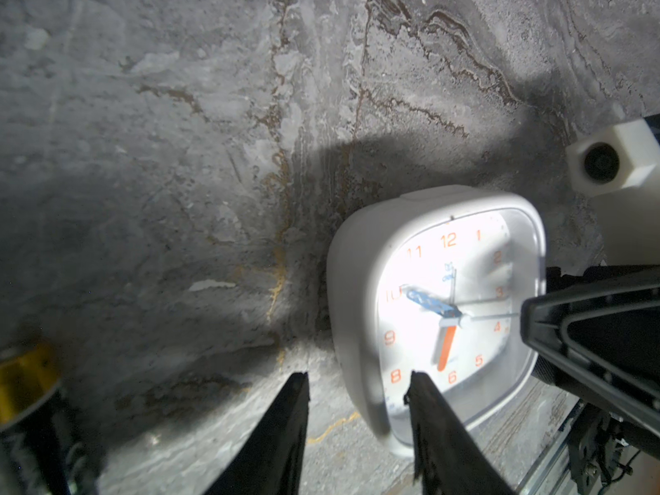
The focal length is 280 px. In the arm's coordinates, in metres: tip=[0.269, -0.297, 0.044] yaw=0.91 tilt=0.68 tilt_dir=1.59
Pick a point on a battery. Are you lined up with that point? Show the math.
Battery: pixel (37, 446)
Where the gripper would land if lowered vertically: (320, 351)
Error right in the picture ≈ -0.083 m
Error up in the picture ≈ 0.003 m
Picture right, in the arm's axes = (cos(yaw), sin(yaw)) = (cos(0.91), sin(0.91)) = (0.614, 0.790)
Picture up, in the arm's axes = (-sin(yaw), cos(yaw)) = (-0.790, 0.614)
Move = error right · picture right + error up · picture up = -0.083 · (0.614, 0.790) + 0.003 · (-0.790, 0.614) = (-0.053, -0.064) m
New position = tip + move = (0.269, -0.297) + (-0.053, -0.064) = (0.216, -0.361) m
Length of the move = √((-0.053)² + (-0.064)²) = 0.083 m
Lined up (within 0.02 m)? 0.083 ≥ 0.02, so no
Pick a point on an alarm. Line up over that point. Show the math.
Alarm: pixel (436, 256)
Where the gripper would land if lowered vertically: (320, 351)
Error right in the picture ≈ 0.055 m
Error up in the picture ≈ 0.038 m
Picture right, in the arm's axes = (cos(yaw), sin(yaw)) = (cos(0.91), sin(0.91)) = (0.614, 0.790)
Picture up, in the arm's axes = (-sin(yaw), cos(yaw)) = (-0.790, 0.614)
Move = error right · picture right + error up · picture up = 0.055 · (0.614, 0.790) + 0.038 · (-0.790, 0.614) = (0.004, 0.067) m
New position = tip + move = (0.269, -0.297) + (0.004, 0.067) = (0.273, -0.230) m
Length of the move = √(0.004² + 0.067²) = 0.067 m
Lined up to begin with (within 0.02 m)? 0.067 ≥ 0.02, so no
